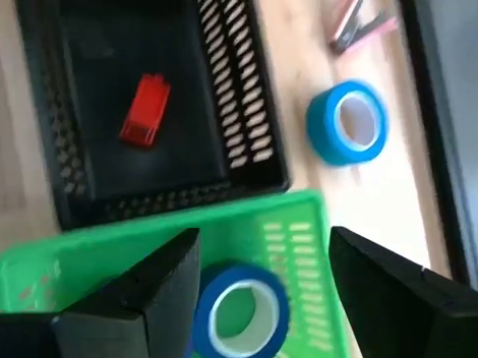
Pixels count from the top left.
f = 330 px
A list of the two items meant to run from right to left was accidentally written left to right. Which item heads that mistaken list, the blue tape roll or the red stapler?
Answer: the red stapler
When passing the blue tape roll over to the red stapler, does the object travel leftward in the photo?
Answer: yes
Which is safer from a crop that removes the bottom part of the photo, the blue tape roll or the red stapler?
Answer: the red stapler
